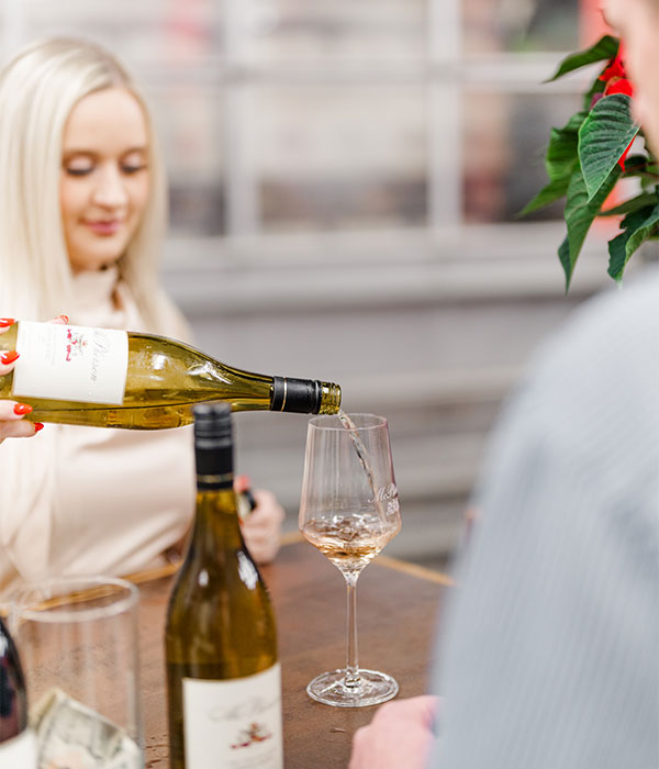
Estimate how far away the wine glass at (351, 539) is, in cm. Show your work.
Edge pixels: (349, 415), (349, 708)
Physical span ≈ 25.2 cm
Span in pixels = 708 - 415 = 293 px
Focal length ≈ 1020 px
Distance from the camera = focal length × physical span / span in pixels = 1020 × 25.2 / 293 = 87.7 cm
